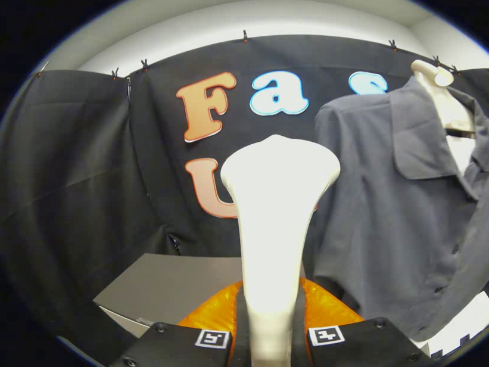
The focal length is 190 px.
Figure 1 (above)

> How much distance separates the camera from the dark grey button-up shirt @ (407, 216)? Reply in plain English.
Close to 16.2cm.
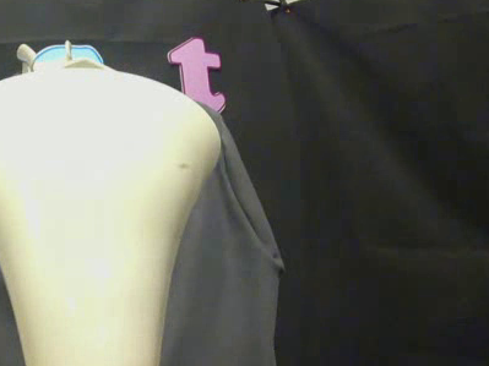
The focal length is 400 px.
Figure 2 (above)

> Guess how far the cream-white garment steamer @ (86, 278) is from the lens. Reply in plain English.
It's 9.1cm away.
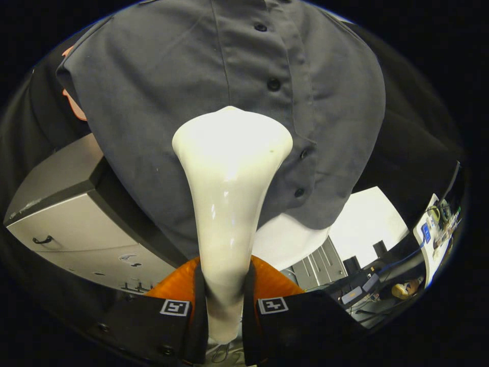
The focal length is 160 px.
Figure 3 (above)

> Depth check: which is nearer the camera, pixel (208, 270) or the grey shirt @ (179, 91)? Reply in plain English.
Pixel (208, 270) is closer to the camera.
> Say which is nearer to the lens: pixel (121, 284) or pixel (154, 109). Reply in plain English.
pixel (154, 109)
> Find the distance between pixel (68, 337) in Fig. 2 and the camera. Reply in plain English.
About 8.6cm.
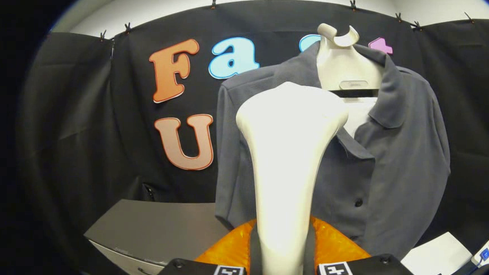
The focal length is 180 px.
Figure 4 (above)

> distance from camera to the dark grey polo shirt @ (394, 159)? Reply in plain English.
Close to 20.8cm.
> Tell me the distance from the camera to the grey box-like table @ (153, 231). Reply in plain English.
Looks like 40.2cm.
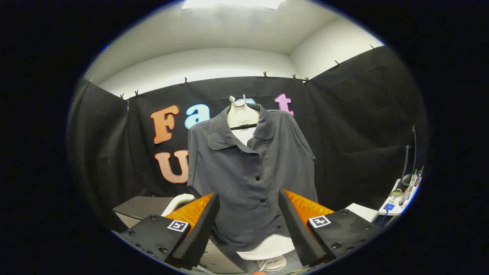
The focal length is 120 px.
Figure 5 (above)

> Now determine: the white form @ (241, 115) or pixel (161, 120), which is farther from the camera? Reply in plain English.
Farther: pixel (161, 120)
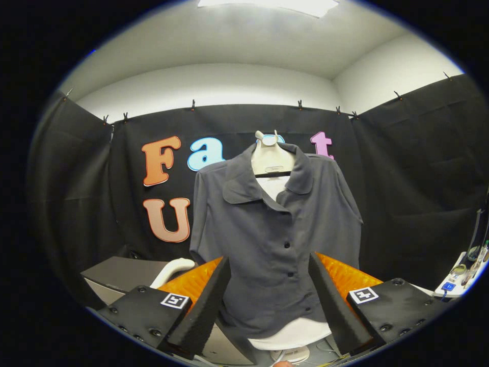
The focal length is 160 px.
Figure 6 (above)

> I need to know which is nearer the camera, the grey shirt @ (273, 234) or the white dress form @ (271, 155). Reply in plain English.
The grey shirt, it seems.
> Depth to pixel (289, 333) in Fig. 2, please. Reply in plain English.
I'd estimate 141.7cm.
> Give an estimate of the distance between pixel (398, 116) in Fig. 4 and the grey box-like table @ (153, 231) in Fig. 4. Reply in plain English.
roughly 64.6cm
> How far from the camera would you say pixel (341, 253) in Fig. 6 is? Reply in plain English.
It's about 33.9cm away.
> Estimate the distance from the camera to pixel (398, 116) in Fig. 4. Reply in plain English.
19.8cm from the camera.
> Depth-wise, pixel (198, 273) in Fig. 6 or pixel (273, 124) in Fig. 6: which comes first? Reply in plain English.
Pixel (198, 273) in Fig. 6 sits closer.
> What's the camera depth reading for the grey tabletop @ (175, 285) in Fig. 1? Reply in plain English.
It's roughly 38.5cm from the lens.
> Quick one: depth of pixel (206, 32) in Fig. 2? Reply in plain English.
It's 132.5cm away.
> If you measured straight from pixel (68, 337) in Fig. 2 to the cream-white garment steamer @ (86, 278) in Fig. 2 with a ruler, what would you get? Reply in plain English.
Close to 1.9cm.
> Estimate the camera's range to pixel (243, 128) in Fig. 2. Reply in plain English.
The camera is 136.9cm from pixel (243, 128) in Fig. 2.
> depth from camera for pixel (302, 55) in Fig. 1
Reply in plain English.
Pixel (302, 55) in Fig. 1 sits about 68.9cm away.
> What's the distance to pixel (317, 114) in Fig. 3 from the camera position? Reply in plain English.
Estimated at 19.1cm.
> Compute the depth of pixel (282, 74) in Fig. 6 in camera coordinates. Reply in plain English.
Depth: 146.0cm.
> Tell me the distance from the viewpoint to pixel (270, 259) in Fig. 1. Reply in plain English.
Around 9.9cm.
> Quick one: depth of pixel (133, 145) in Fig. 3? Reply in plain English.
That's 14.8cm.
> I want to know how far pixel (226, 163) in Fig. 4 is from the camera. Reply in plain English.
It's roughly 23.1cm from the lens.
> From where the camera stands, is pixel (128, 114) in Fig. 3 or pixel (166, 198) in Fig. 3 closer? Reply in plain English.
Pixel (128, 114) in Fig. 3 is the nearer one.
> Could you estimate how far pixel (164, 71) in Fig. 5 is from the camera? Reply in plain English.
Close to 111.2cm.
